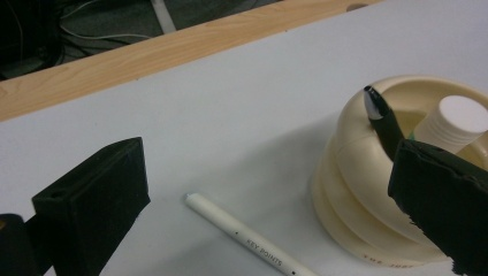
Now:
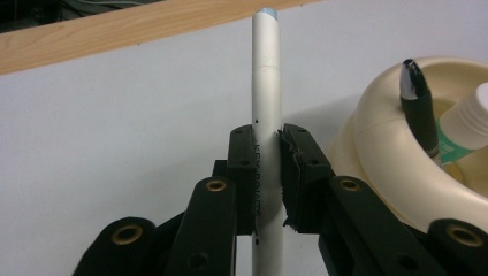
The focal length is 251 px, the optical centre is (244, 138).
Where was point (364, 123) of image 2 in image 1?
[342, 141]
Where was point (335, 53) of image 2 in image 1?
[321, 72]
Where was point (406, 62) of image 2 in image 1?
[366, 89]
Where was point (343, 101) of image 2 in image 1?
[331, 117]
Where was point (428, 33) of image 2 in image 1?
[407, 47]
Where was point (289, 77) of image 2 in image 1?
[279, 99]
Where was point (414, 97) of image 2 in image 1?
[379, 116]
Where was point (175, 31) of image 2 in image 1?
[171, 63]
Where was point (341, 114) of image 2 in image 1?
[330, 130]
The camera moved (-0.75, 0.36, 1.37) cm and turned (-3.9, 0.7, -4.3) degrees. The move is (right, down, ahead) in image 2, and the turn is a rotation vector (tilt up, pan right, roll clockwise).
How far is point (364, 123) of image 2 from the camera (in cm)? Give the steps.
Same point in image 1: (342, 141)
Lens distortion: small
With the camera's turn undone = (342, 141) rotated by (3.9, -0.7, 4.3) degrees = (339, 131)
Disparity in x = 339 − 364 = -25 px
Pixels from centre = 339 − 244 = 95 px
Depth = (focal length × move right − pixels from centre × move ahead) ÷ disparity = (251 × (-0.75) − 95 × 1.37) ÷ (-25) = (-188.25 − 130.15) ÷ (-25) = -318.4 ÷ (-25) = 12.7 cm
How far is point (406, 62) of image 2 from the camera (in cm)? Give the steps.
Same point in image 1: (366, 89)
Lens distortion: small
With the camera's turn undone = (366, 89) rotated by (3.9, -0.7, 4.3) degrees = (368, 81)
Disparity in x = 368 − 406 = -38 px
Pixels from centre = 368 − 244 = 124 px
Depth = (focal length × move right − pixels from centre × move ahead) ÷ disparity = (251 × (-0.75) − 124 × 1.37) ÷ (-38) = (-188.25 − 169.88) ÷ (-38) = -358.13 ÷ (-38) = 9.4 cm
